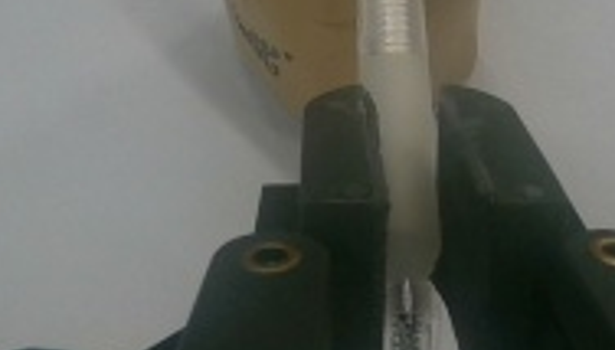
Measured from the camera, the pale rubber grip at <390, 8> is 4.4 inches away.
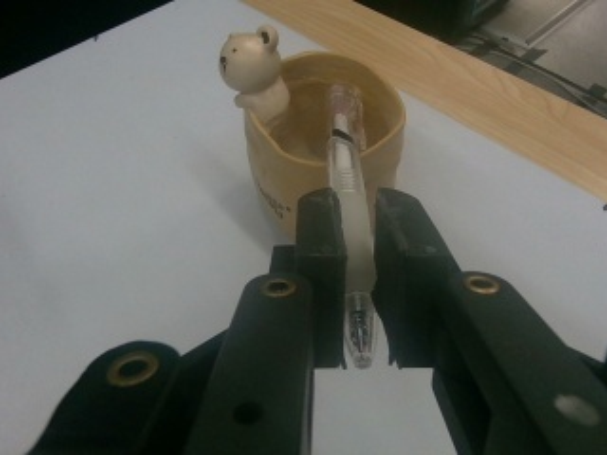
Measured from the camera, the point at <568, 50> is 60.4 inches away.
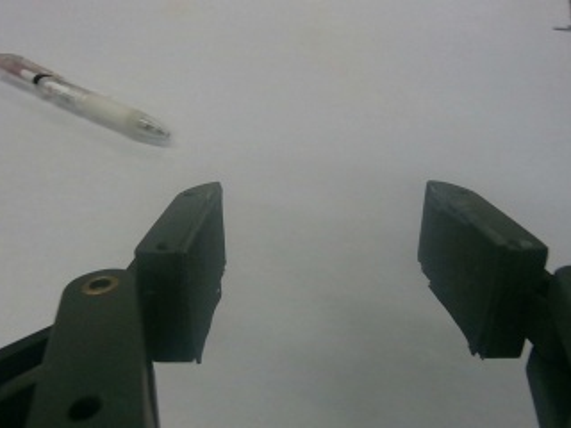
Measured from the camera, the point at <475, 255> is 3.1 inches away.
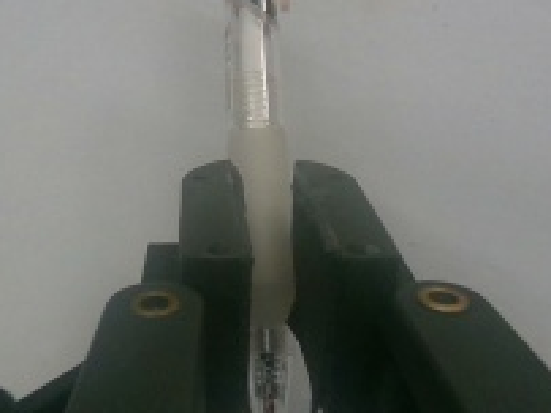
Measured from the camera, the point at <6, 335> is 5.2 inches away.
